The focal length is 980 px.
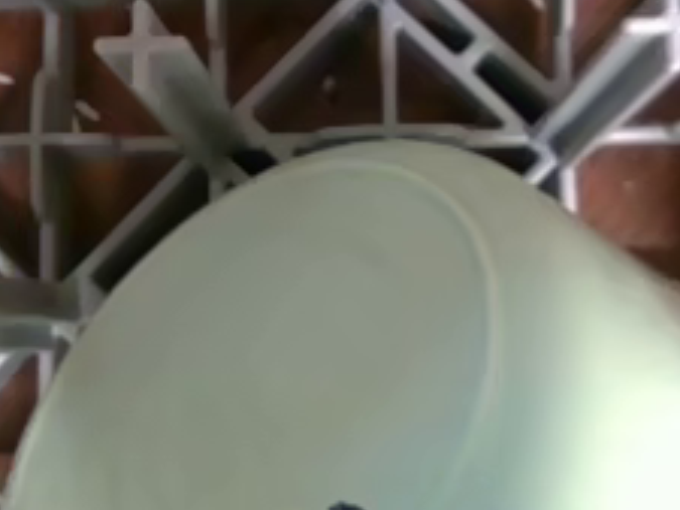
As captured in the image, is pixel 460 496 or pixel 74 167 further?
pixel 74 167

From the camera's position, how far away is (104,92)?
0.726ft

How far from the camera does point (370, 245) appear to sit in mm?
136

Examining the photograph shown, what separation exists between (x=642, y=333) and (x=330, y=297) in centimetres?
4.0

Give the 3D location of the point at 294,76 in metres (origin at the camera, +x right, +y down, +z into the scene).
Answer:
(-0.010, -0.039, 0.214)

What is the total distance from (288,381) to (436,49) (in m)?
0.104

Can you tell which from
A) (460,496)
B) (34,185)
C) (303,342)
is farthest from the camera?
(34,185)

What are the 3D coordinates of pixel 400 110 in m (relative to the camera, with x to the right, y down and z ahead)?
(0.013, -0.032, 0.215)

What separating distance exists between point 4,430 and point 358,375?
0.398ft

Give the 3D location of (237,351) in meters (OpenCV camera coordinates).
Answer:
(-0.014, 0.013, 0.136)

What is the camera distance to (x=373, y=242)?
13.6 cm

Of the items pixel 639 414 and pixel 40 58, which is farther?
pixel 40 58

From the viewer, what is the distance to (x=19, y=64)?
0.224 m

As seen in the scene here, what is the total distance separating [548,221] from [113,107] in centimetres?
12.2

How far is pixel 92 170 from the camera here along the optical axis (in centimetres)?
21.6

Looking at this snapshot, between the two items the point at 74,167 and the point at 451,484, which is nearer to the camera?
the point at 451,484

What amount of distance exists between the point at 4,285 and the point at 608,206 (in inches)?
5.17

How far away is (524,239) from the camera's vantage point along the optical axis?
129 millimetres

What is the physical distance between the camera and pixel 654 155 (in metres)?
0.222

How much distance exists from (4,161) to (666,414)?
0.156 m

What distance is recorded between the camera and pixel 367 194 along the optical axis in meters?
0.142

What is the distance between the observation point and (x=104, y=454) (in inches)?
5.41

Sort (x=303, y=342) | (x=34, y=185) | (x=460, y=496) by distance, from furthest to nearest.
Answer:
(x=34, y=185) → (x=303, y=342) → (x=460, y=496)
